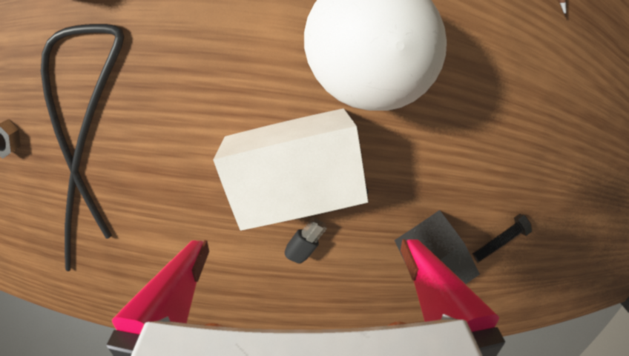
Given 15 in, is the surface at <397, 271> nearer the camera than that?
yes
Is the block at pixel <292, 169> further away from the camera than the ball at pixel <375, 50>?
yes
Give the depth of the bolt at pixel <504, 237> relative to the camera. Use inches. Round it.
10 in
the depth at the cube at pixel <443, 245>? Use inches. Round it.
8 in
Which one is deeper in the image, the surface at <448, 3> or the plug at pixel <305, 241>?
the plug at pixel <305, 241>
